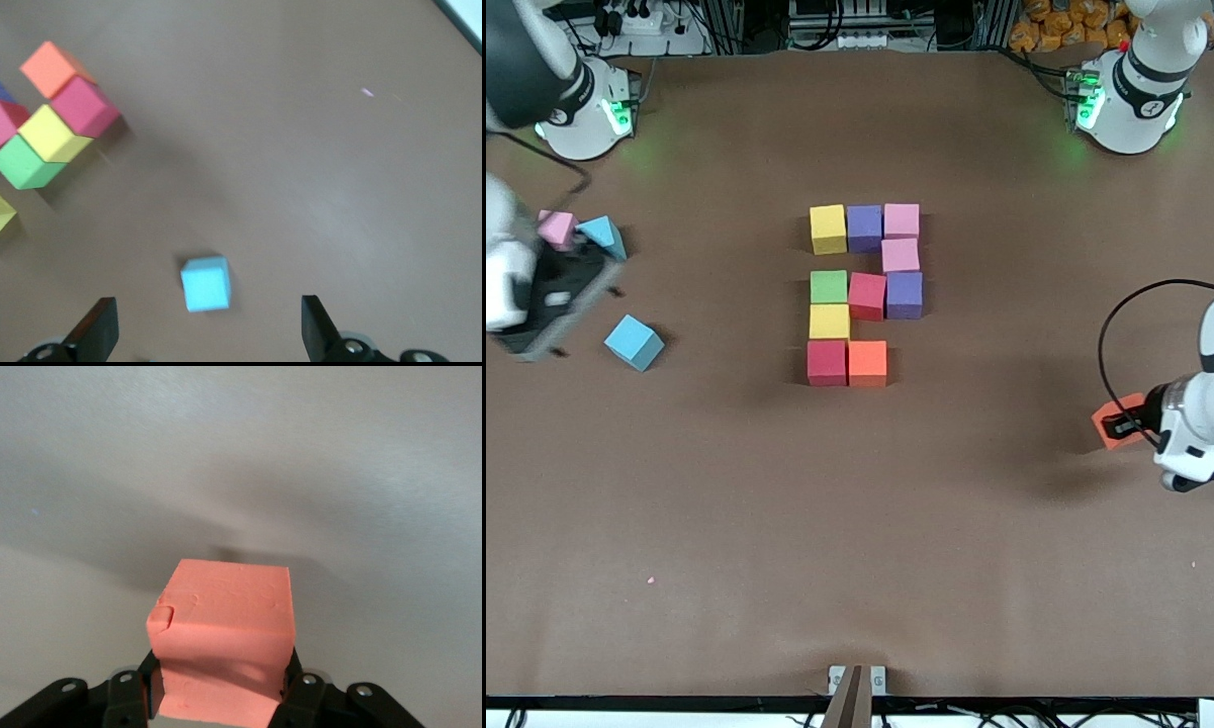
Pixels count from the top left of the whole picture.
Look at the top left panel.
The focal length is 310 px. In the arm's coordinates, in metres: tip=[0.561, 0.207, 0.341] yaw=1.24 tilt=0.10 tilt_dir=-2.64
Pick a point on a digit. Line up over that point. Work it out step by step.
Digit: pixel (100, 334)
Spot straight below the gripper: (238, 213)
Offset right in the image: about -0.042 m
Offset up in the image: about -0.001 m
Image right, in the arm's axes = (cos(yaw), sin(yaw)) = (cos(1.24), sin(1.24)) = (0.325, 0.946)
Image up, in the arm's axes = (-sin(yaw), cos(yaw)) = (-0.946, 0.325)
Move = offset right * image right + offset up * image up = -0.042 * (0.325, 0.946) + (-0.001) * (-0.946, 0.325) = (-0.013, -0.040) m
New position = tip + move = (0.561, 0.207) + (-0.013, -0.040) = (0.548, 0.167) m
Length of the move = sqrt((-0.013)^2 + (-0.040)^2) = 0.042 m
Lined up already (within 0.02 m)? 0.042 >= 0.02, so no
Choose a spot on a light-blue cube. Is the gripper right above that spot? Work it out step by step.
Light-blue cube: pixel (205, 282)
Spot straight below the gripper: (238, 213)
Offset right in the image: about -0.048 m
Offset up in the image: about -0.095 m
Image right, in the arm's axes = (cos(yaw), sin(yaw)) = (cos(1.24), sin(1.24)) = (0.325, 0.946)
Image up, in the arm's axes = (-sin(yaw), cos(yaw)) = (-0.946, 0.325)
Move = offset right * image right + offset up * image up = -0.048 * (0.325, 0.946) + (-0.095) * (-0.946, 0.325) = (0.074, -0.076) m
New position = tip + move = (0.561, 0.207) + (0.074, -0.076) = (0.635, 0.131) m
Length of the move = sqrt(0.074^2 + (-0.076)^2) = 0.106 m
Lined up (within 0.02 m)? 0.106 >= 0.02, so no
